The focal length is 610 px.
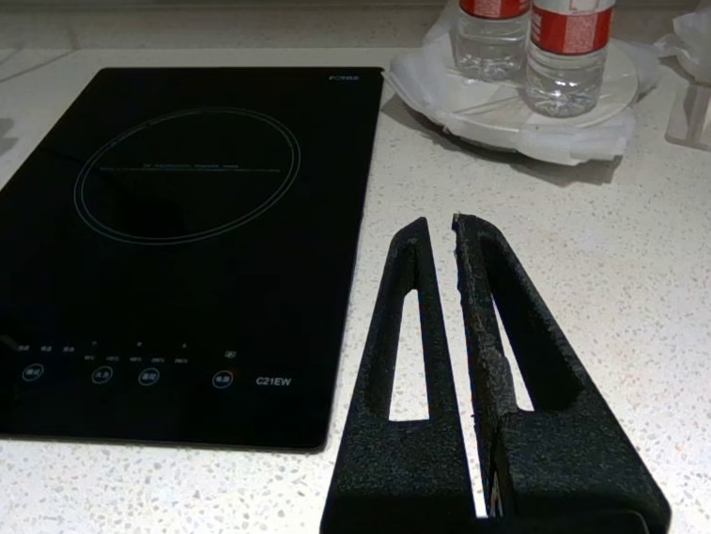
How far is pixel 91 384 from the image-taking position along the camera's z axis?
38.7cm

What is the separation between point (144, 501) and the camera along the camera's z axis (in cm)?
33.6

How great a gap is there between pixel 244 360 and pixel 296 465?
79 millimetres

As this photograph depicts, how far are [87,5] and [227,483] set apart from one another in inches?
23.43

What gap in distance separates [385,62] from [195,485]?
0.459 meters

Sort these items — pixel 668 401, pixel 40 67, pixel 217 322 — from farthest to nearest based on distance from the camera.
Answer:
1. pixel 40 67
2. pixel 217 322
3. pixel 668 401

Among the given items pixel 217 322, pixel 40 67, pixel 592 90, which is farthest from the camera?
pixel 40 67

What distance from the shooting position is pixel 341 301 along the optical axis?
41.3 centimetres

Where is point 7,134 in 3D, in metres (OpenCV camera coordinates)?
(-0.333, -0.127, 0.600)

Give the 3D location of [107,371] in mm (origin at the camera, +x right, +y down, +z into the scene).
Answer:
(-155, 66, 392)

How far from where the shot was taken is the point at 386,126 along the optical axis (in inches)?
21.98

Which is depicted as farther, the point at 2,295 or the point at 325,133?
the point at 325,133

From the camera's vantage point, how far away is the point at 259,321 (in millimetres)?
408

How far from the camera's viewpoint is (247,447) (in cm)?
34.9

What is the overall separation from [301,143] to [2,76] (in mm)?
374

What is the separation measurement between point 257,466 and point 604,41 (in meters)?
0.398

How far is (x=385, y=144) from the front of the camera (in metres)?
0.538

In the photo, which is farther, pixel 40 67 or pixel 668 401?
pixel 40 67

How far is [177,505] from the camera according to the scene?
1.089ft

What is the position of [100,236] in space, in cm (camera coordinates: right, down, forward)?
(-19.6, -2.4, 48.1)

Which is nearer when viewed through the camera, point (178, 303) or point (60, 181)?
point (178, 303)

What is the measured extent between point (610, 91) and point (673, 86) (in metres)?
0.106

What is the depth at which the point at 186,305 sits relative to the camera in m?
0.425
